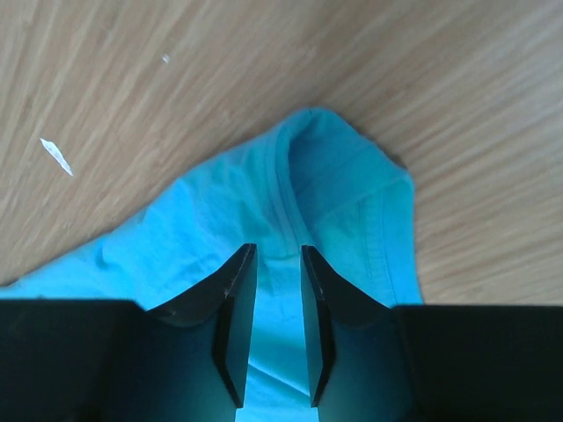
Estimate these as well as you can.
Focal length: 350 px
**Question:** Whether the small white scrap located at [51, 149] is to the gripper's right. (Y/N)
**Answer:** N

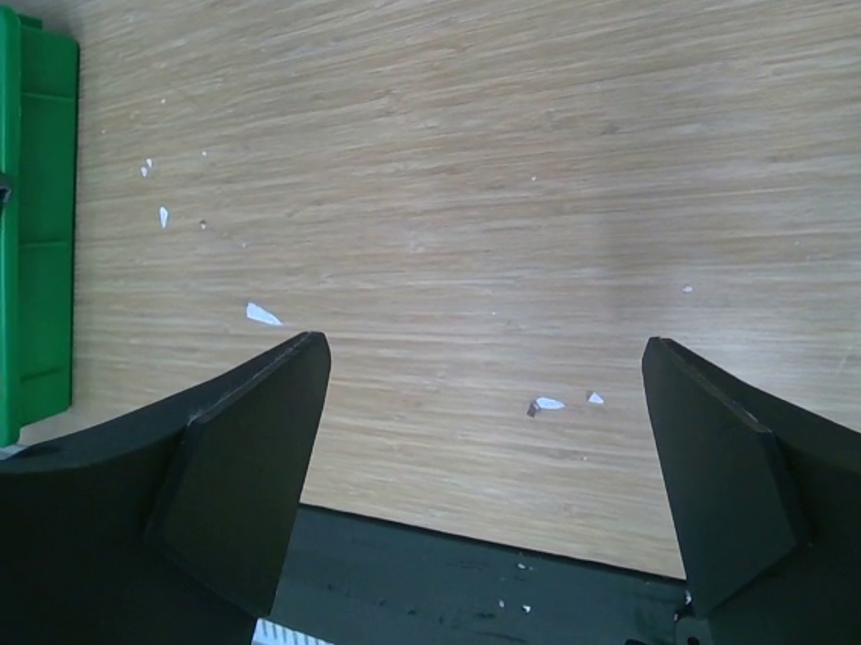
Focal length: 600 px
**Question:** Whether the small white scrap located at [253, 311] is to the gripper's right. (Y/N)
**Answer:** N

